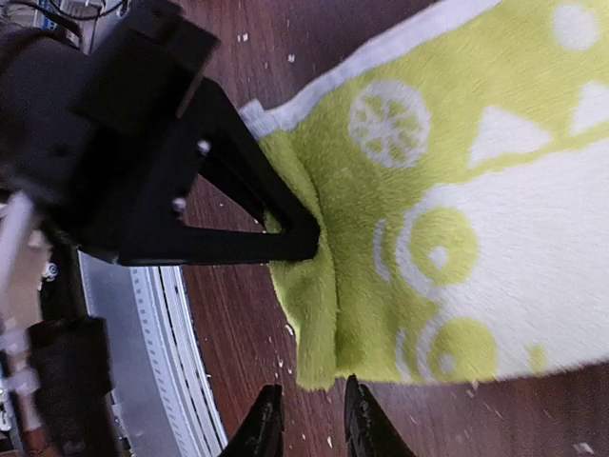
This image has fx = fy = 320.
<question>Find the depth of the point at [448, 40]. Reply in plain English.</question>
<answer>3.7 inches, roughly.</answer>
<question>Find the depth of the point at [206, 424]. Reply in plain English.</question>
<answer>9.7 inches, roughly.</answer>
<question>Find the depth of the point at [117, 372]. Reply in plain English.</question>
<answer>19.2 inches, roughly.</answer>
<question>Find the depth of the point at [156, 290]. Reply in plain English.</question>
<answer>11.0 inches, roughly.</answer>
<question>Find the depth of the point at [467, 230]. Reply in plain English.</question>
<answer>3.8 inches, roughly.</answer>
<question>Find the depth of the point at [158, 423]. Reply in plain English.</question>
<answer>13.8 inches, roughly.</answer>
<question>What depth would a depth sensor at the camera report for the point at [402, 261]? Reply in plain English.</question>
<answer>The point at [402, 261] sits about 4.4 inches away.</answer>
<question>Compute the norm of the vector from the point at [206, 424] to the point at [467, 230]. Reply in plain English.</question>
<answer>approx 10.8 inches</answer>
